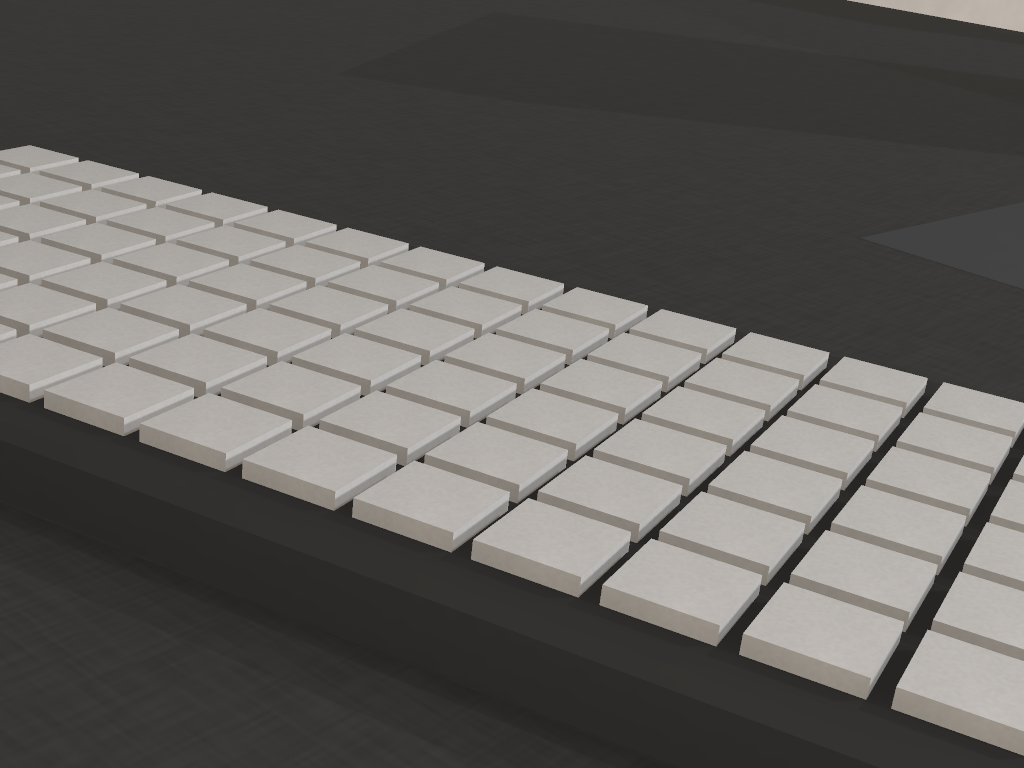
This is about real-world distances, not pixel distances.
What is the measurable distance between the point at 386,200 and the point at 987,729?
28.1 centimetres

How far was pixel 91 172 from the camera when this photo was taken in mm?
346

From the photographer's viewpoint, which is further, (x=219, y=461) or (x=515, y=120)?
(x=515, y=120)

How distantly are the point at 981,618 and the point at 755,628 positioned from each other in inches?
1.25

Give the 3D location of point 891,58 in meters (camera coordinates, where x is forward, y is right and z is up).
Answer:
(0.817, 0.212, 0.182)

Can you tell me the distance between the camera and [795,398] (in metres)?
0.264

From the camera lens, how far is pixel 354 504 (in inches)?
7.94

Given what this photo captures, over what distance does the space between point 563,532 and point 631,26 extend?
66.9 centimetres

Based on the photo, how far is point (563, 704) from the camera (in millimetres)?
182

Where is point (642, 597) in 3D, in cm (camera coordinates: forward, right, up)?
(18.4, 1.6, -2.7)

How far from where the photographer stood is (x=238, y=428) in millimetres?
219

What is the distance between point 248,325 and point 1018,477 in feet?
0.437

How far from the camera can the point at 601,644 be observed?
17.9 cm

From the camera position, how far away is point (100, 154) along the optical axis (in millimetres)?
431

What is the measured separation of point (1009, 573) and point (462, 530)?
0.075m

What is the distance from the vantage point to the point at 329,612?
0.645ft

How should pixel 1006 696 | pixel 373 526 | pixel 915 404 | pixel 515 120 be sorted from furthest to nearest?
pixel 515 120, pixel 915 404, pixel 373 526, pixel 1006 696

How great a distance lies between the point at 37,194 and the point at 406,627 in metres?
0.177

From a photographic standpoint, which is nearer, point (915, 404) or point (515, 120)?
point (915, 404)

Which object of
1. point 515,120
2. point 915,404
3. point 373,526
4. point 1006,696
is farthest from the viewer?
point 515,120

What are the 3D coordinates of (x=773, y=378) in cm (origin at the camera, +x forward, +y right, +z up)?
(26.4, 4.7, 0.1)

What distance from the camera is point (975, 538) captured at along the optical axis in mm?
217

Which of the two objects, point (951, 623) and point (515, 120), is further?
point (515, 120)
